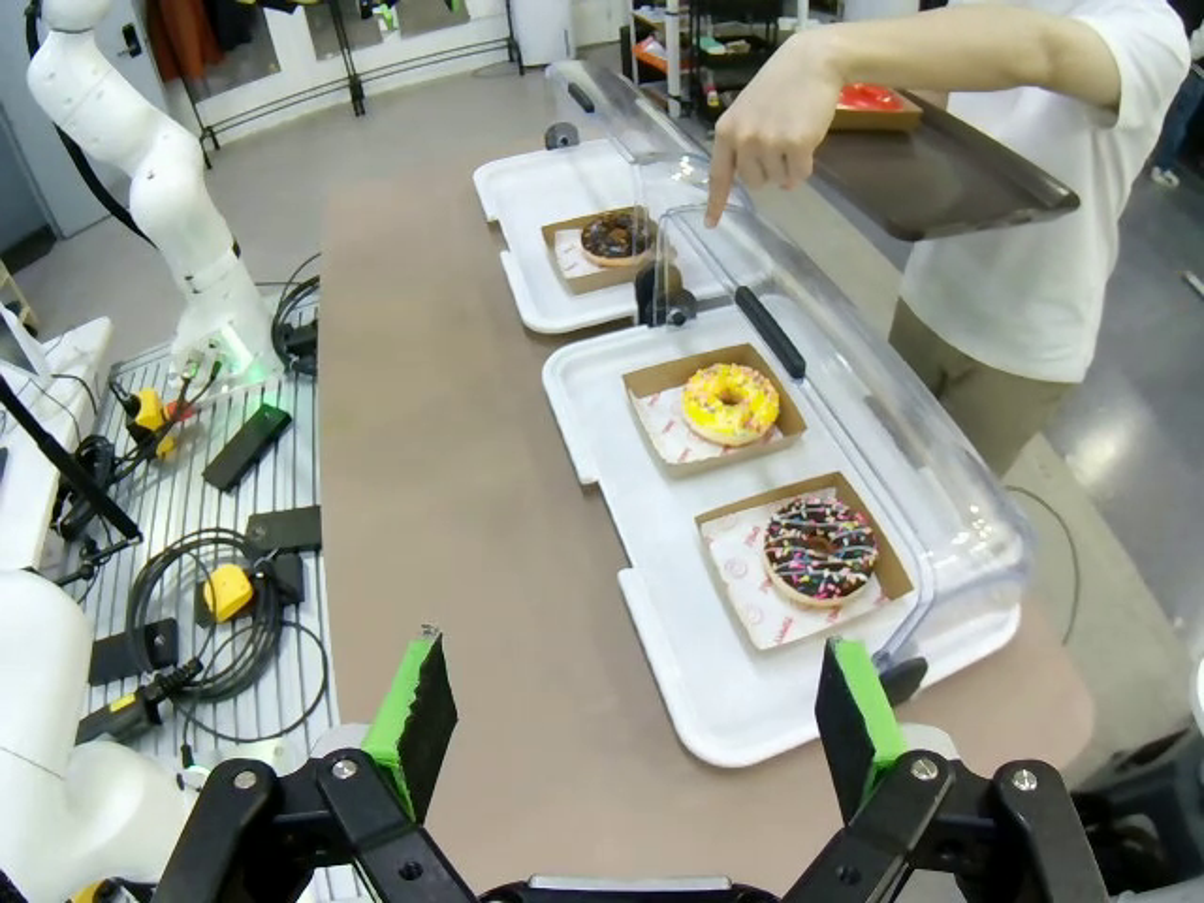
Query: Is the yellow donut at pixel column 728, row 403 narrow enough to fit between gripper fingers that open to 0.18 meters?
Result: yes
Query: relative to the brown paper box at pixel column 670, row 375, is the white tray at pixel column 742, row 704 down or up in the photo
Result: down
